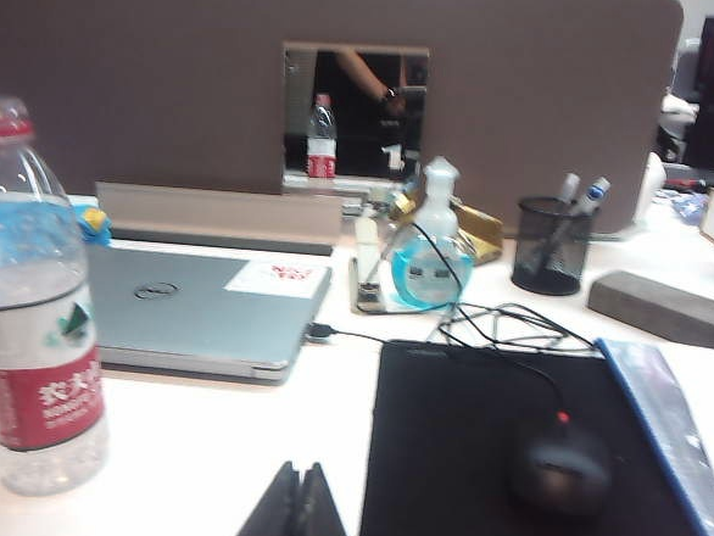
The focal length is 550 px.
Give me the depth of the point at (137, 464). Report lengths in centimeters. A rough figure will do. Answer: 36
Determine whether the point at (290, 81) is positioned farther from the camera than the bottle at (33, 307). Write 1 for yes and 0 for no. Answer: 1
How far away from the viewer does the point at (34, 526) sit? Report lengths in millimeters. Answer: 308
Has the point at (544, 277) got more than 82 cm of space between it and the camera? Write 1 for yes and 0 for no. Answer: 0
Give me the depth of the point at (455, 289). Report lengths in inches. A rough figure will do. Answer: 23
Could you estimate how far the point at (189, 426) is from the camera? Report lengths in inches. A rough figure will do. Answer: 16
